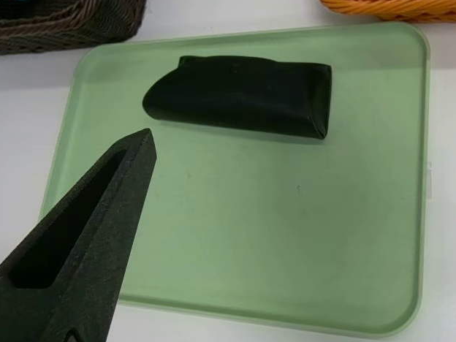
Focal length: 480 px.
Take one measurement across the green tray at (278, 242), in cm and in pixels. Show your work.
Physical size ≈ 27.2 cm
Edges: (228, 316), (240, 35)
Size in pixels = √((240 − 228)² + (316 − 35)²) = 281 px
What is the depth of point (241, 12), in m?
0.50
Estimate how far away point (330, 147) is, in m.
0.42
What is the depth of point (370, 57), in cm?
43.4
